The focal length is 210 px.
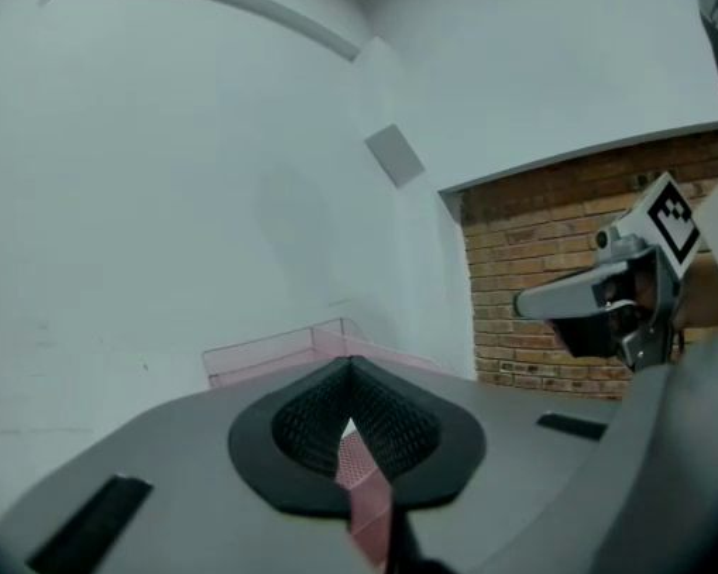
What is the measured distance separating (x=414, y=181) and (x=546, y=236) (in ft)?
1.732

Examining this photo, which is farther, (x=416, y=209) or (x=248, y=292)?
(x=416, y=209)

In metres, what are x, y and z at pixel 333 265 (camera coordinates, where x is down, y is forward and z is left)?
(-0.058, 0.579, 0.070)

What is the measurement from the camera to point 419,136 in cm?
68.3

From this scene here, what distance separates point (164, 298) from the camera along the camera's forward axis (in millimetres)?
304

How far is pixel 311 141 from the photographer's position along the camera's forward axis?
0.522 m

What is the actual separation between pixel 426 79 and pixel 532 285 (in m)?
0.916

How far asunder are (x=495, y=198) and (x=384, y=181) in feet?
1.453

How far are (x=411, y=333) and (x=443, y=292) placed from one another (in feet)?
0.688

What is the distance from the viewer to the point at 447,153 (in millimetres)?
649

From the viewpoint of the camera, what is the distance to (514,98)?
0.454m

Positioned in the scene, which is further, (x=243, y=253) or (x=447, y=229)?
(x=447, y=229)

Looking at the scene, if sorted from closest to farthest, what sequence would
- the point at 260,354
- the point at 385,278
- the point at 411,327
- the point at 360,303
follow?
the point at 260,354 → the point at 360,303 → the point at 385,278 → the point at 411,327

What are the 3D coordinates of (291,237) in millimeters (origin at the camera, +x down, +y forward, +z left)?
(-118, 490, 164)

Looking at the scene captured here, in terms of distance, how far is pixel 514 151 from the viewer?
20.20 inches

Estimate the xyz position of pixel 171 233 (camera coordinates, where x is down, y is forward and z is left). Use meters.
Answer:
(-0.091, 0.307, 0.351)

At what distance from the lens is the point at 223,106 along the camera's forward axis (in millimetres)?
342

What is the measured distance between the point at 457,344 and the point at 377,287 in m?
0.398

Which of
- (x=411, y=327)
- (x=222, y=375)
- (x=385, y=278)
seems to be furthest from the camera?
(x=411, y=327)

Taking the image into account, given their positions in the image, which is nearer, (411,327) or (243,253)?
(243,253)

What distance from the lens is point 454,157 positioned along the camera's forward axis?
0.637m

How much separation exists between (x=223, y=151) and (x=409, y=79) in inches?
33.53

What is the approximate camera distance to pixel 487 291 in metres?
0.786
